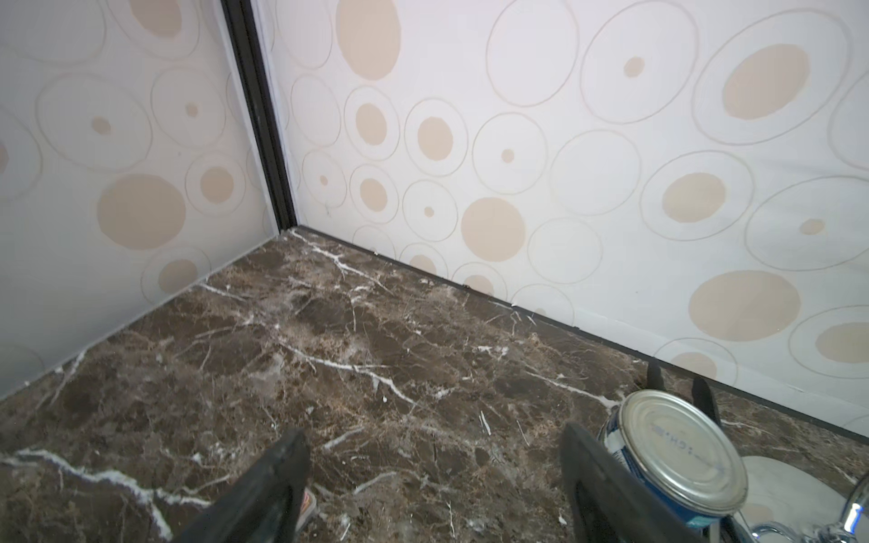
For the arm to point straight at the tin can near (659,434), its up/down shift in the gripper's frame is 12.4 cm down.
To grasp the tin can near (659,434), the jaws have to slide right.
